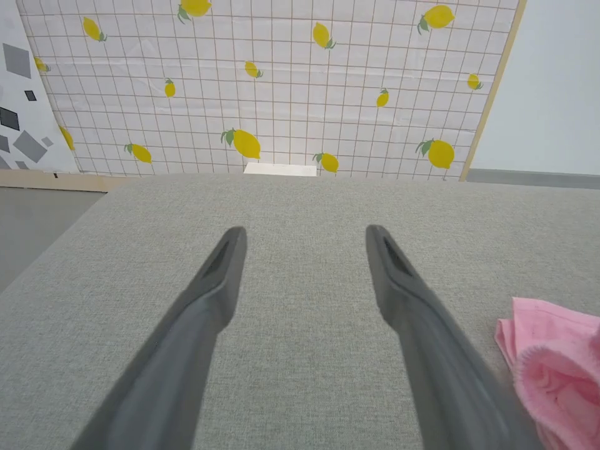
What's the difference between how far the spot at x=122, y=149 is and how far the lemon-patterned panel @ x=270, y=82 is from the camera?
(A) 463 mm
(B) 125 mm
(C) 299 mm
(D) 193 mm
(B) 125 mm

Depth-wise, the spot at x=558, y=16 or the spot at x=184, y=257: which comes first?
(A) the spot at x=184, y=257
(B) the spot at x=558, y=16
(A) the spot at x=184, y=257

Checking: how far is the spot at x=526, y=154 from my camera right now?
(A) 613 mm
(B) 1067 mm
(B) 1067 mm

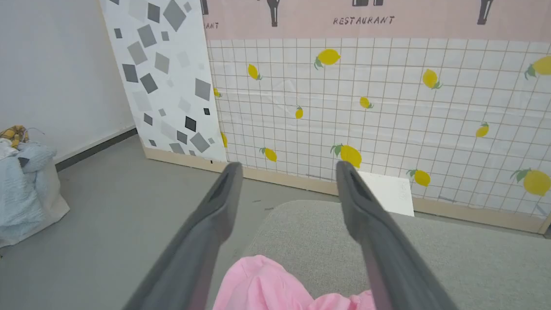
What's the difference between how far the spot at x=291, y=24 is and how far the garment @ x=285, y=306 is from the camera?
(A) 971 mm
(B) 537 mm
(B) 537 mm

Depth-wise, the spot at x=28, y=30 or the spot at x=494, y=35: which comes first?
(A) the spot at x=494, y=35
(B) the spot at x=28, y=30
(A) the spot at x=494, y=35

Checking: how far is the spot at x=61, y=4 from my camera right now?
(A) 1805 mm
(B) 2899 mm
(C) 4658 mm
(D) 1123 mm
(D) 1123 mm

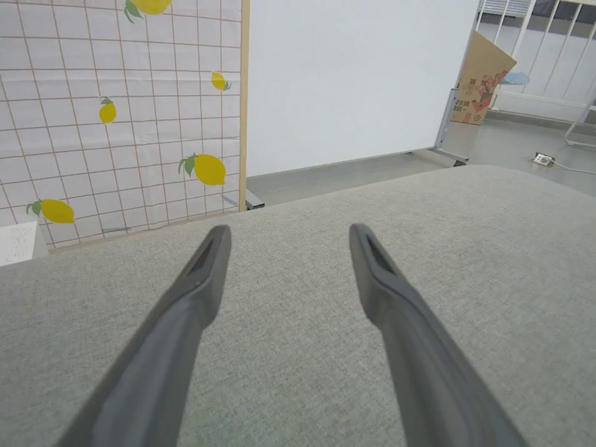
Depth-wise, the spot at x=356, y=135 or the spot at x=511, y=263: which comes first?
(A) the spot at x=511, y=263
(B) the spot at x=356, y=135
(A) the spot at x=511, y=263

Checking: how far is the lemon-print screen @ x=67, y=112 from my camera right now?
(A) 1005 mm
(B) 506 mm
(B) 506 mm

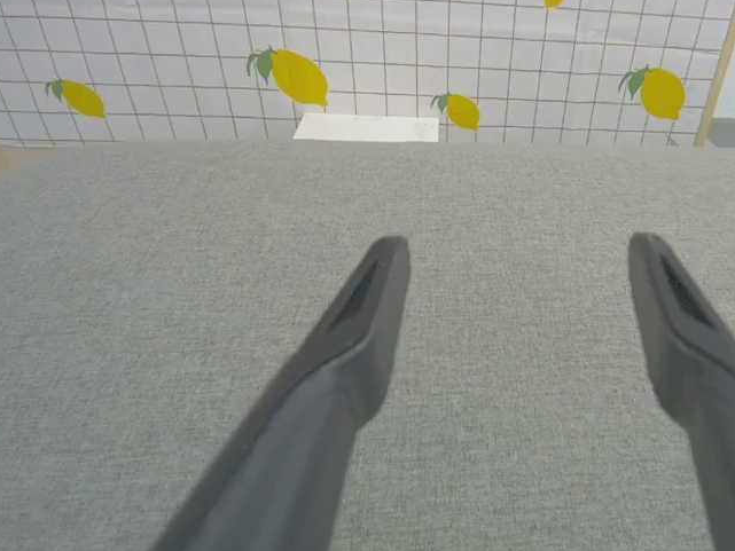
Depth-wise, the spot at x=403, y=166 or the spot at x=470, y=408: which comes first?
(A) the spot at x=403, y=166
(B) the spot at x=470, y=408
(B) the spot at x=470, y=408

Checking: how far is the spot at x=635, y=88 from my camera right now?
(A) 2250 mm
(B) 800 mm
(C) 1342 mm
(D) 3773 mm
(B) 800 mm

